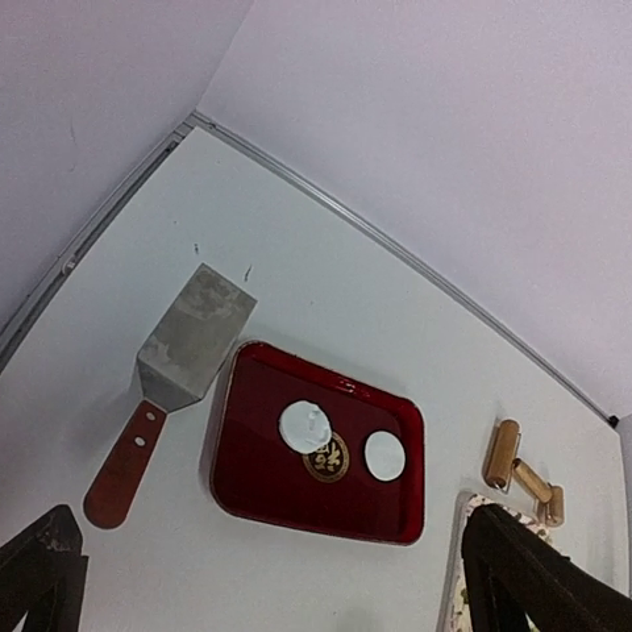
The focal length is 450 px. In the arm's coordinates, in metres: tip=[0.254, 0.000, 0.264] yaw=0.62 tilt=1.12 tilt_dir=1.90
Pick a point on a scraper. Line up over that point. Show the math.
Scraper: at (181, 356)
Where the gripper would land: (98, 548)
Offset right in the image ~ 0.048 m
Offset up in the image ~ 0.176 m
Image right, in the arm's axes = (cos(yaw), sin(yaw)) = (cos(0.62), sin(0.62)) = (0.814, 0.581)
Image up, in the arm's axes = (-sin(yaw), cos(yaw)) = (-0.581, 0.814)
Move = offset right * image right + offset up * image up = 0.048 * (0.814, 0.581) + 0.176 * (-0.581, 0.814) = (-0.063, 0.171) m
New position = tip + move = (0.254, 0.000) + (-0.063, 0.171) = (0.191, 0.171) m
Distance to move = sqrt((-0.063)**2 + 0.171**2) = 0.182 m
Already lined up (within 0.02 m)? 0.182 >= 0.02, so no
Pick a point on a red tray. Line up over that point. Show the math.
Red tray: at (262, 481)
Where the gripper would land: (98, 548)
Offset right in the image ~ 0.136 m
Offset up in the image ~ 0.075 m
Image right, in the arm's axes = (cos(yaw), sin(yaw)) = (cos(0.62), sin(0.62)) = (0.814, 0.581)
Image up, in the arm's axes = (-sin(yaw), cos(yaw)) = (-0.581, 0.814)
Move = offset right * image right + offset up * image up = 0.136 * (0.814, 0.581) + 0.075 * (-0.581, 0.814) = (0.067, 0.140) m
New position = tip + move = (0.254, 0.000) + (0.067, 0.140) = (0.321, 0.140) m
Distance to move = sqrt(0.067**2 + 0.140**2) = 0.155 m
Already lined up (within 0.02 m)? 0.155 >= 0.02, so no
